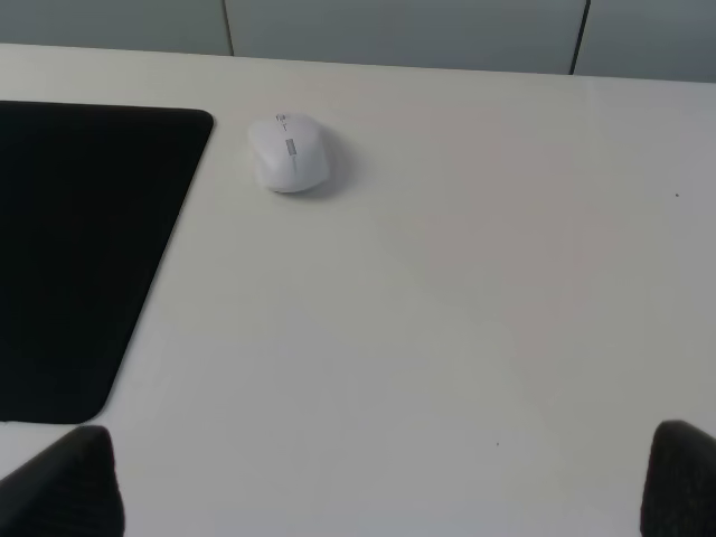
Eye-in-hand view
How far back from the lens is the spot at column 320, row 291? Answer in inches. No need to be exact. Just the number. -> 19
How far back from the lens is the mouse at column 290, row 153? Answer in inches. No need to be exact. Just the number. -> 21
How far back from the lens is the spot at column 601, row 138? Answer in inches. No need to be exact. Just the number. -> 23
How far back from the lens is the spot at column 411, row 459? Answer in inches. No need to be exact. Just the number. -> 16
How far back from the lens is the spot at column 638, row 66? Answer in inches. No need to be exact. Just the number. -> 28
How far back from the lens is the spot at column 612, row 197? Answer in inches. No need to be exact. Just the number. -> 21
